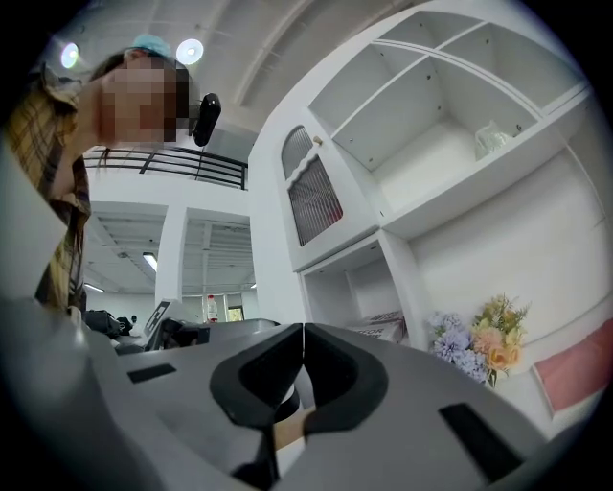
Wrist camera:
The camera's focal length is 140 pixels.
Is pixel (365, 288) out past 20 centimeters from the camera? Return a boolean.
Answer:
true
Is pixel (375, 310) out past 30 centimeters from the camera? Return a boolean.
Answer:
true
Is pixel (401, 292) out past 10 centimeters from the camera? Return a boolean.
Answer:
true
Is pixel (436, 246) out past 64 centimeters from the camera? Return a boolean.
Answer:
false
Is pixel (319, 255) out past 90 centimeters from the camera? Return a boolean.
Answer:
false
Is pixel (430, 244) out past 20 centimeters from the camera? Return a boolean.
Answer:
true
